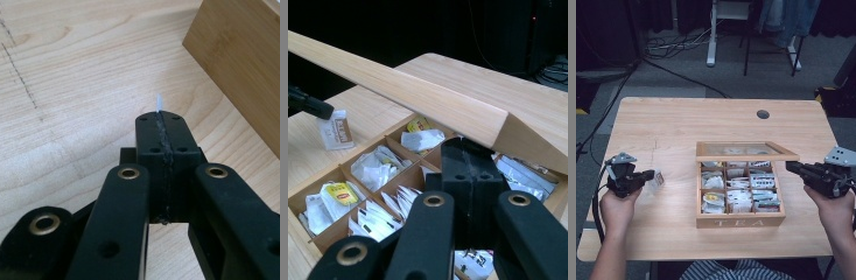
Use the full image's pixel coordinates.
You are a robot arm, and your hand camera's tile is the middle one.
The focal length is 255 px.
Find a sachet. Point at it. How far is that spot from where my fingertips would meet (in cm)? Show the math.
Where the fingertips would meet: pixel (460, 154), depth ≈ 11.2 cm
Sachet: pixel (337, 129), depth ≈ 41.6 cm
Forward = object depth - fingertip depth = 41.6 - 11.2 = 30.4 cm
Right of the fingertips ≈ -17.8 cm
Down from the fingertips ≈ -2.3 cm
Total distance = sqrt(forward^2 + right^2 + down^2) = sqrt(30.4^2 + (-17.8)^2 + (-2.3)^2) = 35.3 cm
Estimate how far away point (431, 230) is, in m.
0.061
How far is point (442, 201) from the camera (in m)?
0.073
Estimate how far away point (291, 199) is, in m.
0.272
